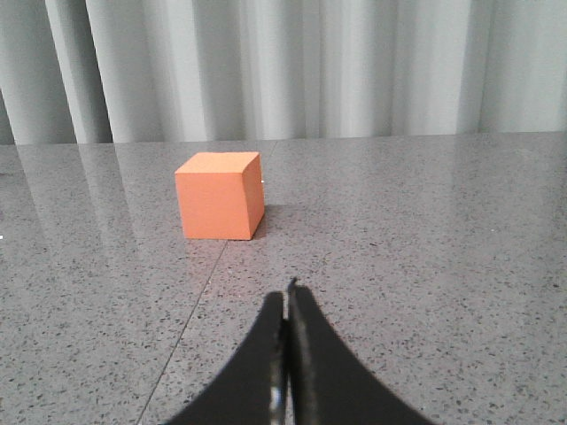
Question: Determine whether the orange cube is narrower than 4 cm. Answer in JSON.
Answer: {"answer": false}

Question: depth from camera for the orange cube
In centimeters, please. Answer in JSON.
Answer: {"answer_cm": 36.5}

